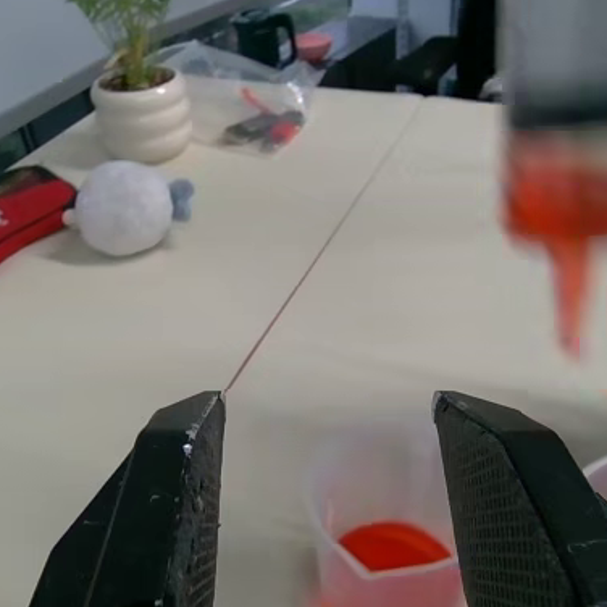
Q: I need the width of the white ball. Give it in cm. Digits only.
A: 7.8
